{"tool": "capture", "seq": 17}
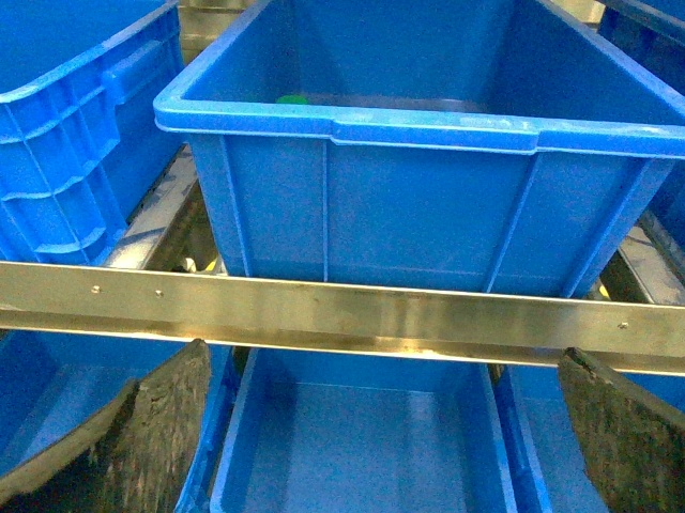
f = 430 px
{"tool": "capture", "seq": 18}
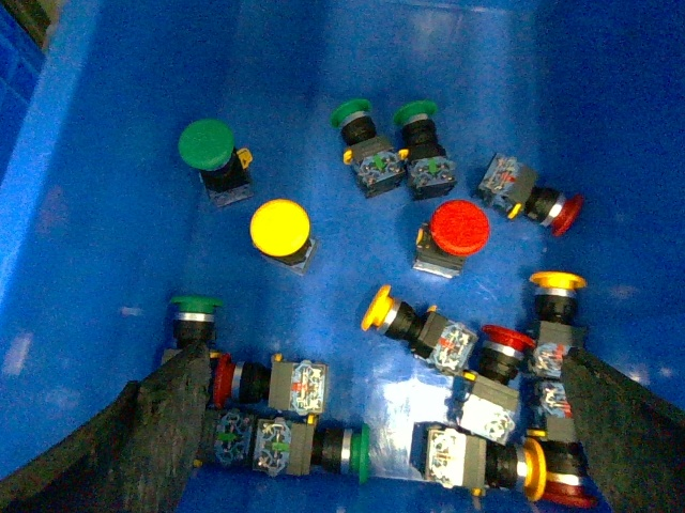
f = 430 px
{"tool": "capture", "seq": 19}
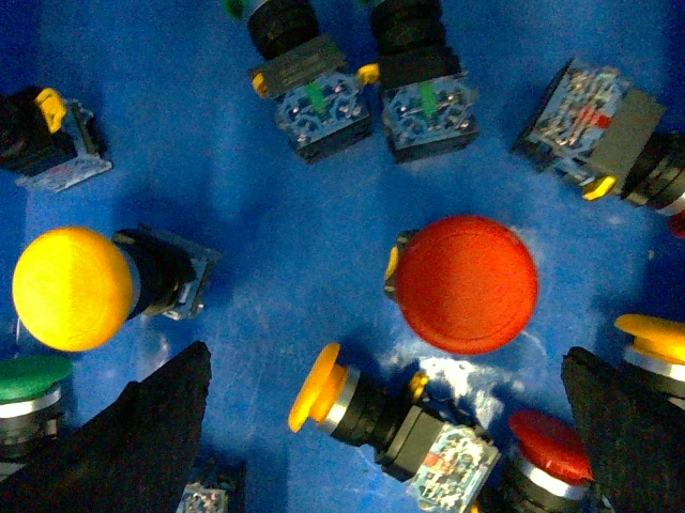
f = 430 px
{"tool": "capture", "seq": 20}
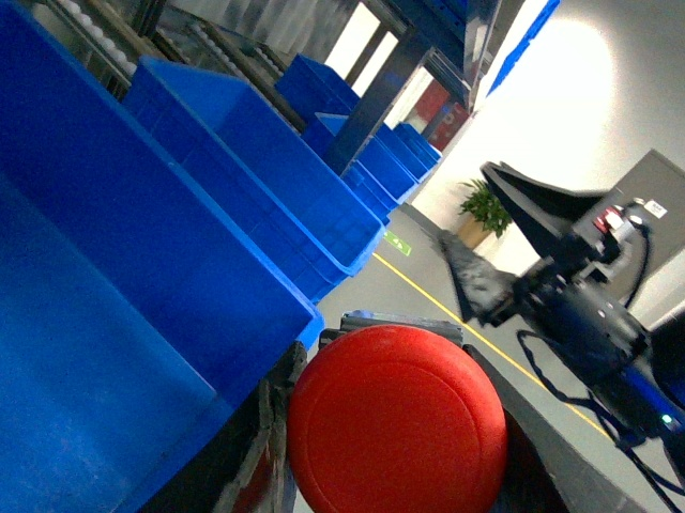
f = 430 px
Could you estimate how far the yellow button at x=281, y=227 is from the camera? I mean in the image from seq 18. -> approximately 0.272 m
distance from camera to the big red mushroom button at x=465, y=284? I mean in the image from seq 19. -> approximately 0.115 m
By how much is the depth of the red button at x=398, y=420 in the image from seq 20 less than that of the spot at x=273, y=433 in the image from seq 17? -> 0.759 m
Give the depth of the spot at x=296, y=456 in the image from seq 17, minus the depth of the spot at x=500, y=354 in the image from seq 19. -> 0.613 m
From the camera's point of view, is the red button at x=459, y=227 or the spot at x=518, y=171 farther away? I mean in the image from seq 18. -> the spot at x=518, y=171
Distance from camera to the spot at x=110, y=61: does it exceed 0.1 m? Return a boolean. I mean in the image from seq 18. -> true
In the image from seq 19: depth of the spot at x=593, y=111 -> approximately 0.155 m
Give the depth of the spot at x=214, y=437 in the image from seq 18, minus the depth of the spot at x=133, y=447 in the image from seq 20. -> -0.115 m
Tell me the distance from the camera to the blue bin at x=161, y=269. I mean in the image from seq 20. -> approximately 0.478 m
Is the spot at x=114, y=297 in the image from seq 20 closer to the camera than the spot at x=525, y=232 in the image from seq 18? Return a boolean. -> false
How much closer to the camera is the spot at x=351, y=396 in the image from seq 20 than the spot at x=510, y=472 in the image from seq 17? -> 0.615 m
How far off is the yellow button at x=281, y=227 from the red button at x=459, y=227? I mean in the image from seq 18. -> approximately 0.114 m
